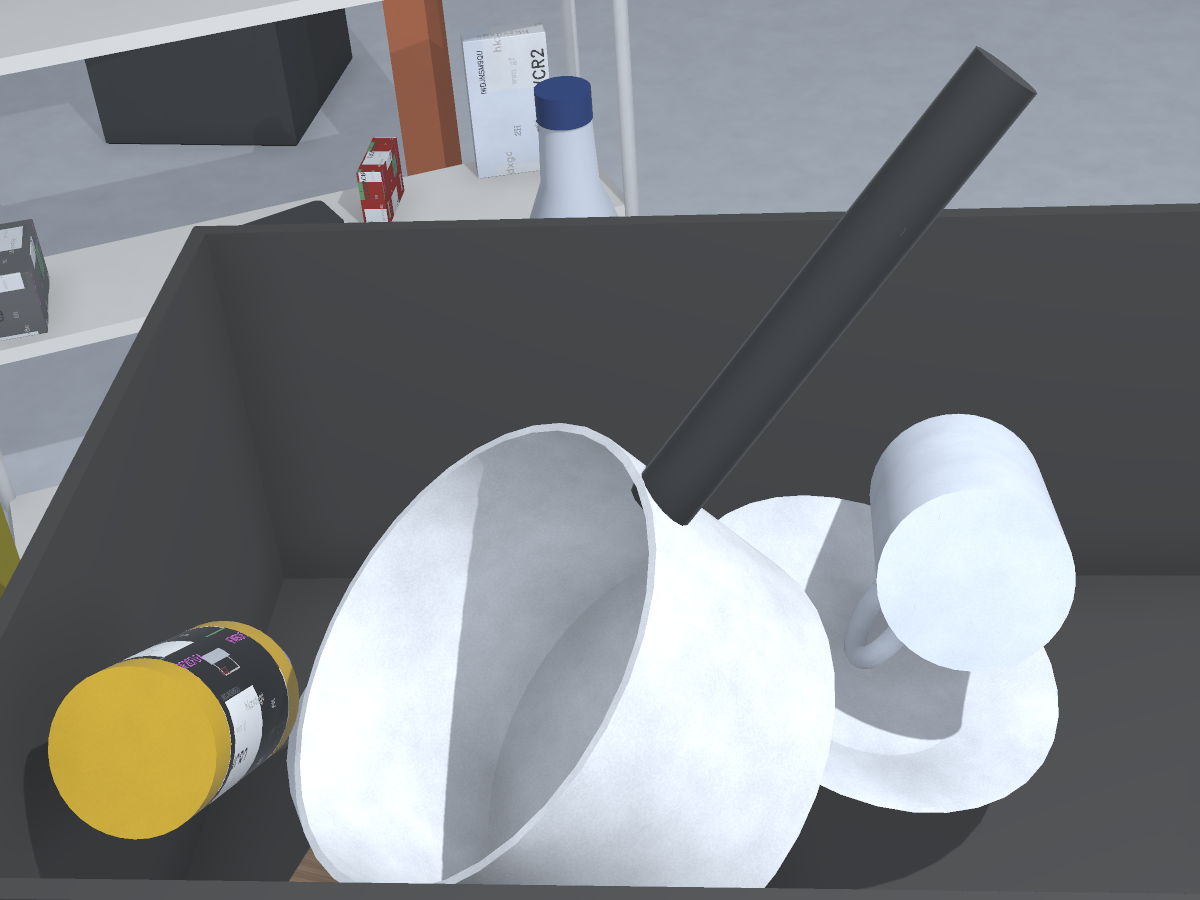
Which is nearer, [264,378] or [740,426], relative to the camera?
[740,426]

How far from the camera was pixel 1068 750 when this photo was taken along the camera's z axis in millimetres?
812

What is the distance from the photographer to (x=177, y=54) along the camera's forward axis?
9.276 ft

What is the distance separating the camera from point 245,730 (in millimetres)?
617

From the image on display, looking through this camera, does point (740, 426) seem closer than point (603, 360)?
Yes

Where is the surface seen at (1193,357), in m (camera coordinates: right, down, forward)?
(0.284, -0.044, 0.824)

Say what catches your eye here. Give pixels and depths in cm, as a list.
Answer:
- pot [553, 604]: 67.9 cm
- mug [962, 550]: 68.2 cm

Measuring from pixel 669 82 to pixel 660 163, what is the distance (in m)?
0.304

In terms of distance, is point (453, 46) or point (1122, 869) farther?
point (453, 46)

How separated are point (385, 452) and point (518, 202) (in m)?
1.148

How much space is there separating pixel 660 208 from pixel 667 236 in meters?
1.863

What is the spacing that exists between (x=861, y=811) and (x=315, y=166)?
222.1cm

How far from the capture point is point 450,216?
1987 mm

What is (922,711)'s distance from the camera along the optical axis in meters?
0.756

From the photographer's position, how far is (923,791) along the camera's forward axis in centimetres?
70.8

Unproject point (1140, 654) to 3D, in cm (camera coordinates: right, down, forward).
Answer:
(27.0, 10.2, 86.0)

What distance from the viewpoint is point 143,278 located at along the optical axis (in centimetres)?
191.8

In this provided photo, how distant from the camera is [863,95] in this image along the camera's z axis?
9.573 ft
